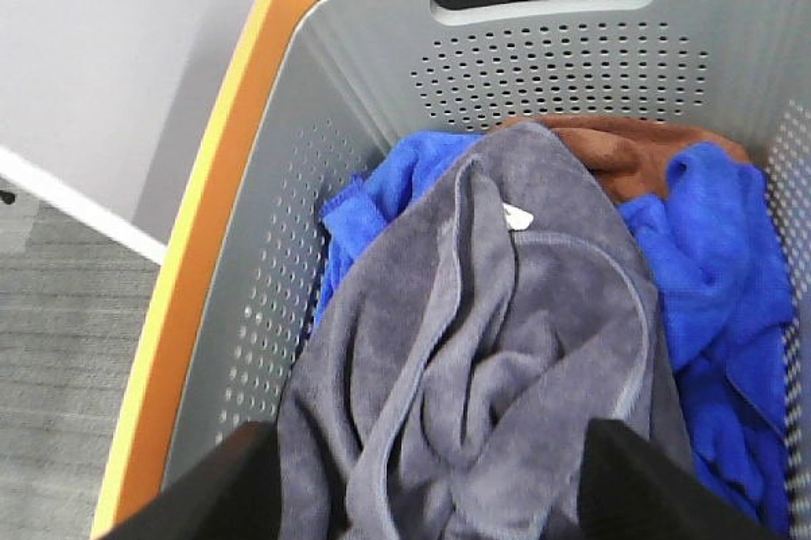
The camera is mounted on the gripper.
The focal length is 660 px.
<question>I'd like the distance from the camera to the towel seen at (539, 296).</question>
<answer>32.0 cm</answer>
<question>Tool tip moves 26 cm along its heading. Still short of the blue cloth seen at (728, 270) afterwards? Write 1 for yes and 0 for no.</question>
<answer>0</answer>
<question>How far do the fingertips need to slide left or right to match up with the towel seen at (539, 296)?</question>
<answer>right by 5.6 cm</answer>
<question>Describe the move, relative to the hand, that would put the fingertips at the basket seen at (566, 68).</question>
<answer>right by 8.4 cm; up by 5.7 cm; forward by 30.2 cm</answer>
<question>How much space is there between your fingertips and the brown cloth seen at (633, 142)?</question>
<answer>33.3 cm</answer>
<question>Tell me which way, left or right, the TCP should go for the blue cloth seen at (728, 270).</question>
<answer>right</answer>
